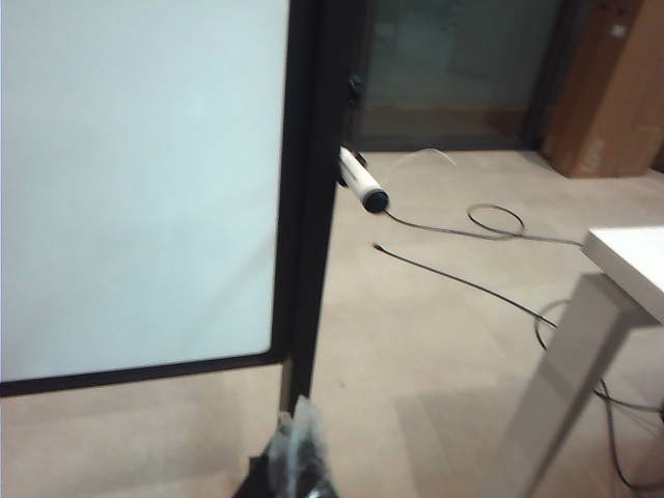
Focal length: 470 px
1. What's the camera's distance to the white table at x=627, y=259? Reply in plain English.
Seen from the camera, the white table at x=627, y=259 lies at a depth of 41.9 cm.
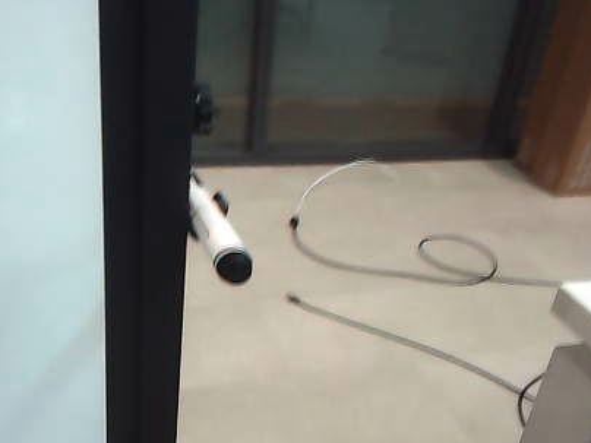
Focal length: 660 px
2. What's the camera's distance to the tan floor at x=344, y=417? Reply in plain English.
Seen from the camera, the tan floor at x=344, y=417 lies at a depth of 136.6 cm.
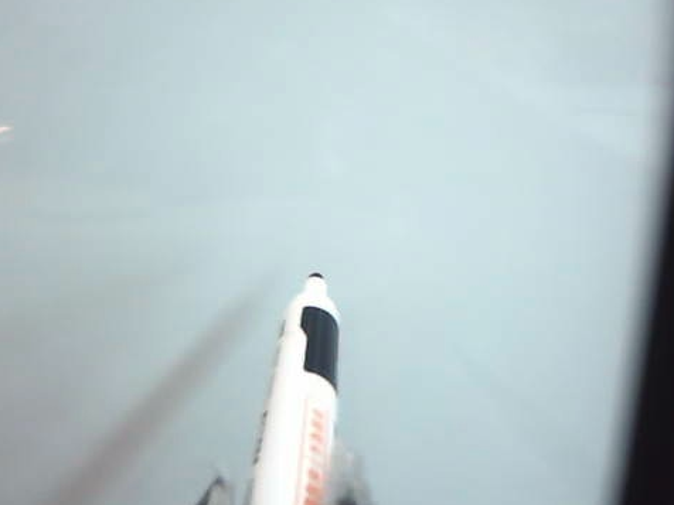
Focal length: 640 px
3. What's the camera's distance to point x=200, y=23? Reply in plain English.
Seen from the camera, point x=200, y=23 lies at a depth of 20.5 cm.
